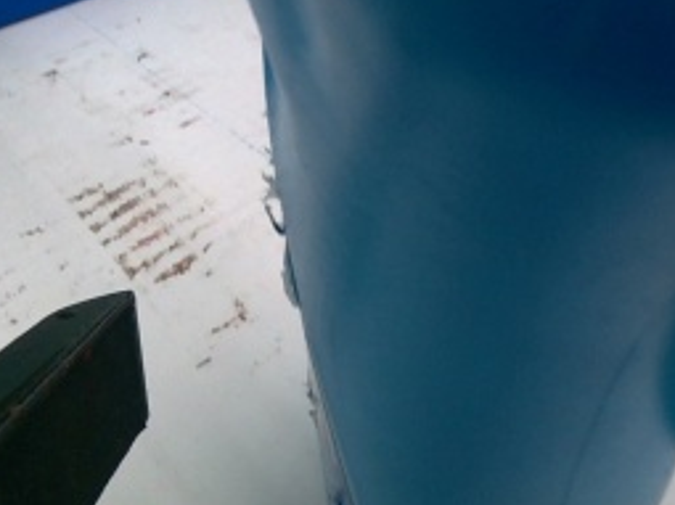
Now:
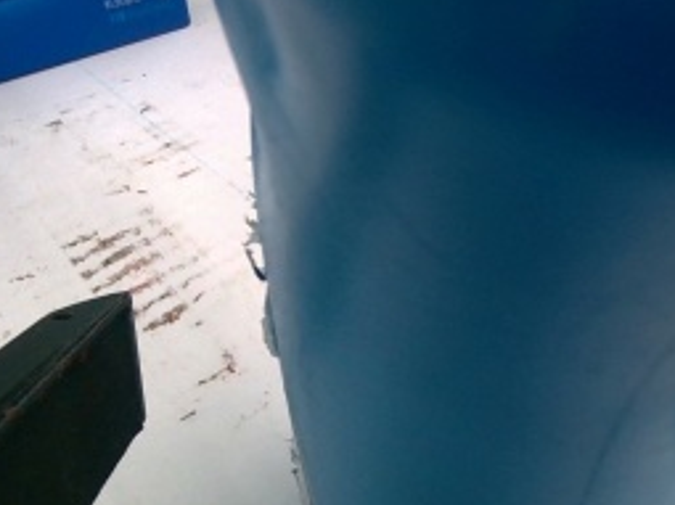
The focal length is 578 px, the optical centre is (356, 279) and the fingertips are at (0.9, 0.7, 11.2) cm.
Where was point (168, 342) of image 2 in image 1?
[179, 292]
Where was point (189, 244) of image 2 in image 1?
[195, 194]
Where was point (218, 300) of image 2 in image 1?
[227, 249]
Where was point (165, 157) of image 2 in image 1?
[165, 106]
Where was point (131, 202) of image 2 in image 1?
[134, 153]
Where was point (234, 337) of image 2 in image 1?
[244, 285]
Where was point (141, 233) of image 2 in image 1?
[146, 185]
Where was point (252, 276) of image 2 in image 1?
[269, 229]
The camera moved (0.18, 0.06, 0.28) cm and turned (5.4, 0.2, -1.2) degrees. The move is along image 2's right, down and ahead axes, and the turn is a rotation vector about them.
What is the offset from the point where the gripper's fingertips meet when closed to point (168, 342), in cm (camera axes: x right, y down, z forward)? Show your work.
Same point in image 1: (179, 292)
Lens distortion: small
Without the rotation = (179, 292) rotated by (-5.4, -0.2, 1.2) degrees = (175, 343)
Shift in x = 175 - 168 = 7 px, too small to triangulate
Depth ~ 19.8 cm
Right of the camera = (x - centre x) * depth / focal length = (168 - 356) * 19.8 / 578 = -6.4 cm
Down from the camera = (y - centre y) * depth / focal length = (342 - 279) * 19.8 / 578 = 2.2 cm
From the fingertips = (right, down, depth) - fingertips = (-6.4, 2.2, 19.8) - (0.9, 0.7, 11.2) = (-7.3, 1.5, 8.6) cm
Is that point where the fingertips would close? no
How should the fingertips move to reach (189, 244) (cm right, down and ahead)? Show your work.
Same point in image 1: (195, 194)
Lens distortion: small
Without the rotation = (195, 194) rotated by (-5.4, -0.2, 1.2) degrees = (196, 246)
Shift in x = 196 - 189 = 7 px, too small to triangulate
Depth ~ 23.7 cm
Right of the camera = (x - centre x) * depth / focal length = (189 - 356) * 23.7 / 578 = -6.8 cm
Down from the camera = (y - centre y) * depth / focal length = (244 - 279) * 23.7 / 578 = -1.4 cm
From the fingertips = (right, down, depth) - fingertips = (-6.8, -1.4, 23.7) - (0.9, 0.7, 11.2) = (-7.7, -2.1, 12.5) cm
Is that point where the fingertips would close? no
